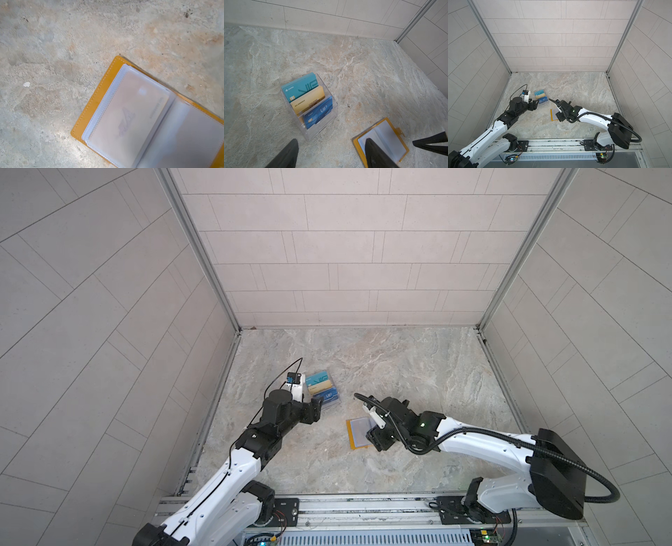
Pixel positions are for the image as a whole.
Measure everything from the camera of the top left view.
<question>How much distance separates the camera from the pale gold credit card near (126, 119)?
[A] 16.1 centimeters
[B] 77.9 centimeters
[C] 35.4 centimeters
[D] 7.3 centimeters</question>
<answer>A</answer>
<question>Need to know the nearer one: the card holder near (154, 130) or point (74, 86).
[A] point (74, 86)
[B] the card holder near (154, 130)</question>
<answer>B</answer>
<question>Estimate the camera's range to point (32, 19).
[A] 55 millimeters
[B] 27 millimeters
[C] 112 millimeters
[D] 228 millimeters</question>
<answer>D</answer>
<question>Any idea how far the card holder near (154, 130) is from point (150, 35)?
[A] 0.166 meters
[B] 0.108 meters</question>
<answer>B</answer>
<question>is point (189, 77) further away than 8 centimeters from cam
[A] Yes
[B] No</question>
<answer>A</answer>
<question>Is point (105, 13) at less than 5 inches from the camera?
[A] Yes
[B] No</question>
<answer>B</answer>
